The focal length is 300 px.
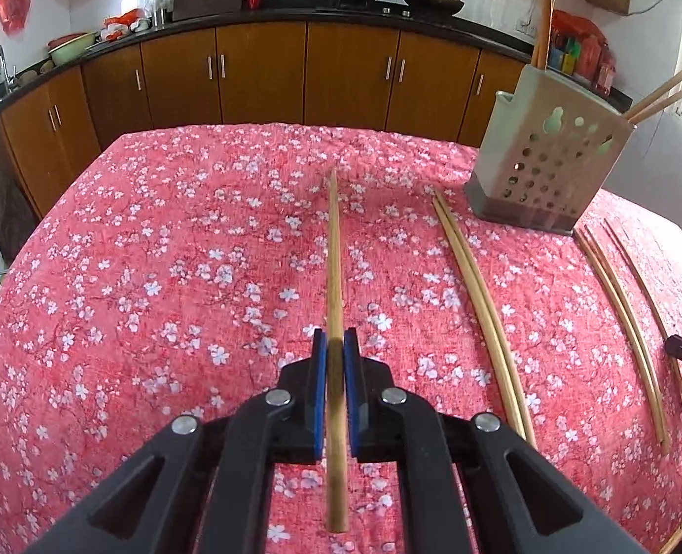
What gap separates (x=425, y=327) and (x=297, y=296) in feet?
0.252

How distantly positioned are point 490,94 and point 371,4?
694 mm

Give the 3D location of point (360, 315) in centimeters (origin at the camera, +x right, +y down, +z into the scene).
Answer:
(1.1, 2.2, 17.1)

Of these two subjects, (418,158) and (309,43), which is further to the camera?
(309,43)

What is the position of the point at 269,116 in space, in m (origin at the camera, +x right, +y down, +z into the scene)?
(-0.312, -0.705, 1.180)

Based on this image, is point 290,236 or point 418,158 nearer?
point 290,236

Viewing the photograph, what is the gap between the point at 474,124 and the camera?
122.6 centimetres

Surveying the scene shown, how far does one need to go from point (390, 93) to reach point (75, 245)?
1.291m

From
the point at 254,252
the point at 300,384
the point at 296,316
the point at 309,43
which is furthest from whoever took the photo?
the point at 309,43

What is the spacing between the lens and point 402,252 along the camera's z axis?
207 millimetres

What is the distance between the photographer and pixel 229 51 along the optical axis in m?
0.914

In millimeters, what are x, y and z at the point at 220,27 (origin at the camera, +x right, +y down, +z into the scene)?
(-473, -981, 822)

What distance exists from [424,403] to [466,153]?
337mm

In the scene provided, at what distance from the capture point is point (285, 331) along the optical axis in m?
0.160

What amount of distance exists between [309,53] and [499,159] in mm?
1130

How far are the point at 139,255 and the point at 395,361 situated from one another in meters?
0.183

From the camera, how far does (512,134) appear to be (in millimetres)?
183

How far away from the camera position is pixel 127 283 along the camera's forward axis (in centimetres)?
16.5

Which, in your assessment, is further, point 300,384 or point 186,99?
point 186,99

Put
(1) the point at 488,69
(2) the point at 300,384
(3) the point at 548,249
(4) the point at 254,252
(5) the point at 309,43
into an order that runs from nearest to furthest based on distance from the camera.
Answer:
(2) the point at 300,384, (4) the point at 254,252, (3) the point at 548,249, (5) the point at 309,43, (1) the point at 488,69

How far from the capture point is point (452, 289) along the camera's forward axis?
7.48 inches

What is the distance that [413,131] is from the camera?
1271 millimetres

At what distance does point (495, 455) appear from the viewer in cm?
5.3
